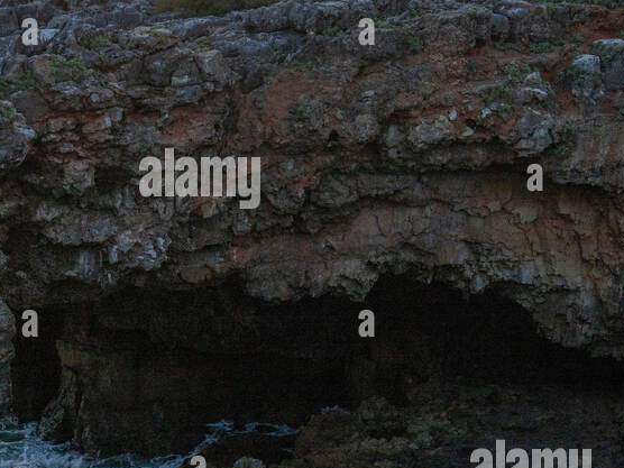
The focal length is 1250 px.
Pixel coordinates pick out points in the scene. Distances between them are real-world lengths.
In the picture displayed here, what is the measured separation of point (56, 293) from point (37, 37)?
15.1 ft

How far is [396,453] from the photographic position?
23.9 meters

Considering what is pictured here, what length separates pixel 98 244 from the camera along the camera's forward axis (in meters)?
21.6

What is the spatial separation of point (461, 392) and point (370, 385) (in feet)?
8.21

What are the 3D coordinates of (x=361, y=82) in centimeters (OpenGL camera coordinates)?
(87, 267, -2225)

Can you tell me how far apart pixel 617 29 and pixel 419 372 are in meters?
8.34

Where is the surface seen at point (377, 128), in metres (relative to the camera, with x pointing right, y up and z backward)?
(1.13, 1.84, -22.01)

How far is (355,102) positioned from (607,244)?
532cm

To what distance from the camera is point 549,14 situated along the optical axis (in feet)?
75.7

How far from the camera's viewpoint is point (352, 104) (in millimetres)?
21974

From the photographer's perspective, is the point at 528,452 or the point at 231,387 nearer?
the point at 528,452

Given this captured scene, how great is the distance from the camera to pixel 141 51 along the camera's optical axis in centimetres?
2157

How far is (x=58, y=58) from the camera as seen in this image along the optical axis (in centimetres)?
2081

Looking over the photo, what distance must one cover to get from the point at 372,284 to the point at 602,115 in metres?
5.05

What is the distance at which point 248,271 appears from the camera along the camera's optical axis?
23.0 meters

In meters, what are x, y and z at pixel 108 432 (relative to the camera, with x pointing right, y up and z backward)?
(-4.72, -4.61, -28.81)

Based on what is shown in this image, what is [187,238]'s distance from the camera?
22.3 m

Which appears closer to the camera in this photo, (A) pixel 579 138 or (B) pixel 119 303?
(A) pixel 579 138

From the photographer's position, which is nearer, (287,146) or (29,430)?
(287,146)

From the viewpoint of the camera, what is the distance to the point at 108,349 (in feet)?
92.2

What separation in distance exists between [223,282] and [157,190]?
2.77m
